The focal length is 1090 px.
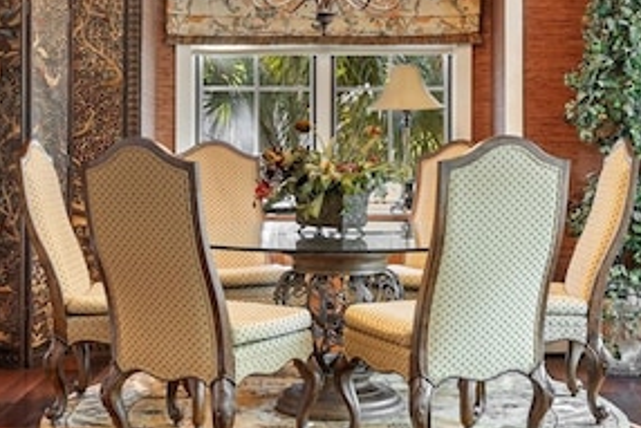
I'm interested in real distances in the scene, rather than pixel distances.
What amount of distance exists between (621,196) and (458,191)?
0.97 meters

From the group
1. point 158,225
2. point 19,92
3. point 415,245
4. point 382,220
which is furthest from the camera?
point 382,220

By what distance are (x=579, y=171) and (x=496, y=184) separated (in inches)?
105

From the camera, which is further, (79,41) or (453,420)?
(79,41)

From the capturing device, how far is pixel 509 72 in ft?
20.2

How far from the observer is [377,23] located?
263 inches

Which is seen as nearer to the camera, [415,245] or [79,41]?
[415,245]

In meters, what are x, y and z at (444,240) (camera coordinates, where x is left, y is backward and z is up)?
(-0.41, -3.63, -0.09)

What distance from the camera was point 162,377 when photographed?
3845mm

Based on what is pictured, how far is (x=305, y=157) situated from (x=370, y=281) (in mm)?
675

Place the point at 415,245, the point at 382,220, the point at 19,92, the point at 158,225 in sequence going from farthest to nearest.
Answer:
the point at 382,220
the point at 19,92
the point at 415,245
the point at 158,225

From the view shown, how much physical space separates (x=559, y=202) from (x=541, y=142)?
97.3 inches

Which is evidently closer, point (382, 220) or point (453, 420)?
point (453, 420)

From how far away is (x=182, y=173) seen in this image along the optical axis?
3.53 m

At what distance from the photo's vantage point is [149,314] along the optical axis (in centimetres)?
379

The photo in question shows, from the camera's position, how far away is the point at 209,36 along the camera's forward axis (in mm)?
6633

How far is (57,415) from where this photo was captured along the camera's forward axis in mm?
4570

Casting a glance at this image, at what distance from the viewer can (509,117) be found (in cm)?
616

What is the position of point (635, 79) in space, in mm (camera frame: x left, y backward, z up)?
(-1648, -5743, 706)

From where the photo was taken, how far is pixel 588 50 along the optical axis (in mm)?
5798

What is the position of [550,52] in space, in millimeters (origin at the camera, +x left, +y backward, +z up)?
(-1296, -6173, 912)

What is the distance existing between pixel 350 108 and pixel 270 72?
0.56m

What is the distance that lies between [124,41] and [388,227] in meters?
1.82
